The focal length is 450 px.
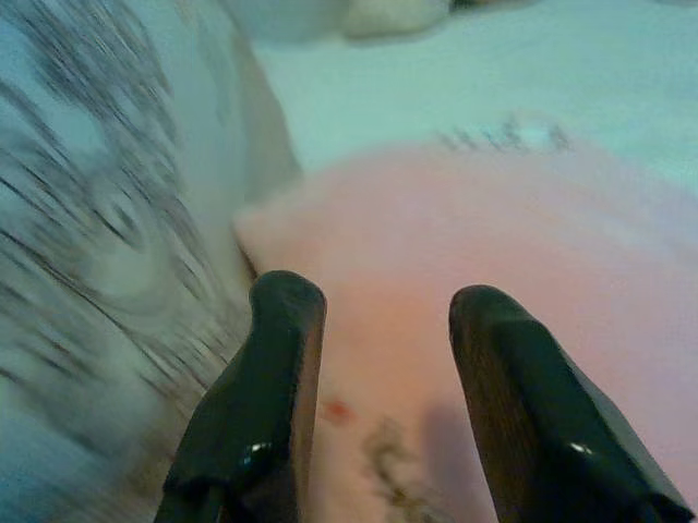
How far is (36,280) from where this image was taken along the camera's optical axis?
94 mm

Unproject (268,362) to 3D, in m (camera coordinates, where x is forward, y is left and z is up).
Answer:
(0.067, 0.013, -0.015)

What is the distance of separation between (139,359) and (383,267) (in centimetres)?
10.5

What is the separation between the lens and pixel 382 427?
0.473 ft

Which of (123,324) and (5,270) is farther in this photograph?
(123,324)

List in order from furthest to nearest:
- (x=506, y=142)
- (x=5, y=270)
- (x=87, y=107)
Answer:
1. (x=506, y=142)
2. (x=87, y=107)
3. (x=5, y=270)

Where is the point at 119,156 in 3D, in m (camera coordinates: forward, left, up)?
(0.152, 0.081, 0.037)

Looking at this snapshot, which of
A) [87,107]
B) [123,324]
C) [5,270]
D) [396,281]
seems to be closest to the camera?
[5,270]

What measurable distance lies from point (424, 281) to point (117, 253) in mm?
110

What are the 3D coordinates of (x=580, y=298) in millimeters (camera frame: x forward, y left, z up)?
(158, -81, -12)

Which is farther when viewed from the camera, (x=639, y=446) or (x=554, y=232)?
(x=554, y=232)

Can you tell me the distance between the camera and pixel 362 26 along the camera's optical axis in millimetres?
963

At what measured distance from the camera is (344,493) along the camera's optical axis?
138mm

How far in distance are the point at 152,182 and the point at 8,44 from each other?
0.194 ft

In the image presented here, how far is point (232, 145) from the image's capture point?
1.172 feet

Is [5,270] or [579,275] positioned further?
[579,275]

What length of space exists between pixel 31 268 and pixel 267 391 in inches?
2.63

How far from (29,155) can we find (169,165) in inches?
3.56

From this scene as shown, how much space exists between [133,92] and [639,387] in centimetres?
22.1

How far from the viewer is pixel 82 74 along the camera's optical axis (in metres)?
0.155

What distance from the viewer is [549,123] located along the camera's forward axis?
28.2 centimetres

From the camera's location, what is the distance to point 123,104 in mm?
177

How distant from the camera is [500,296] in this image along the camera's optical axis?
9.2 cm
